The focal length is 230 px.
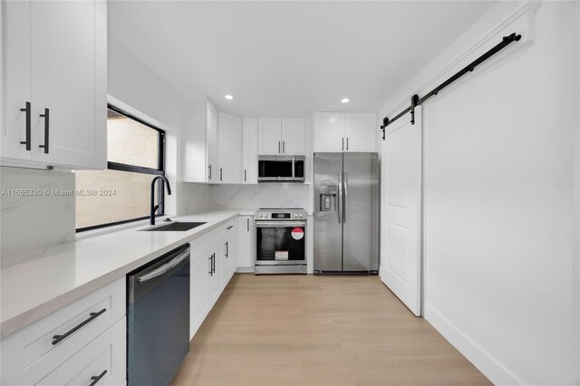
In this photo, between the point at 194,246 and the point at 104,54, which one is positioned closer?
the point at 104,54

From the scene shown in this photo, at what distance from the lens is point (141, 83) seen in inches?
82.1

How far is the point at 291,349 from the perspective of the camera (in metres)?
1.80

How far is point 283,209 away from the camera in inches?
150

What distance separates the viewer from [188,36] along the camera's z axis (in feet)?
5.65

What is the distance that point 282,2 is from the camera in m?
1.42

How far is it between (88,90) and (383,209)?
306cm

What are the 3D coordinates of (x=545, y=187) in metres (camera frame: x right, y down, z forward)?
(1.31, -0.03, 1.19)

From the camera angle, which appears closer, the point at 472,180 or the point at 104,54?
the point at 104,54

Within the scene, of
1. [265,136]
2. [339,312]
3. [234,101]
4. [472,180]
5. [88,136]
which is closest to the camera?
[88,136]

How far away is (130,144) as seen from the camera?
2.18 meters

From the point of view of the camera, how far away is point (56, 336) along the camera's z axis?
2.35 ft

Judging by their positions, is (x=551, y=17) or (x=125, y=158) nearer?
(x=551, y=17)

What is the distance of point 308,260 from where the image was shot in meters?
3.41

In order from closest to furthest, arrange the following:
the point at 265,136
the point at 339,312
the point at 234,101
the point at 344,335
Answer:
the point at 344,335 < the point at 339,312 < the point at 234,101 < the point at 265,136

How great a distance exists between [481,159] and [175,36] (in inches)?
92.8

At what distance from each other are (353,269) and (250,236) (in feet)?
5.11

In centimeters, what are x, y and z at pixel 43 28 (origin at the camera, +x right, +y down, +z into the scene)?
(-99, -66, 93)

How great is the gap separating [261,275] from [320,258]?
2.90ft

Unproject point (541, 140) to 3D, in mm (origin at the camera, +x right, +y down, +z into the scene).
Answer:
(1313, -272, 1210)

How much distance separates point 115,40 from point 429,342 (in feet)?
11.2

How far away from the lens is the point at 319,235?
3336mm

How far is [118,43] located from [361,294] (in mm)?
3339
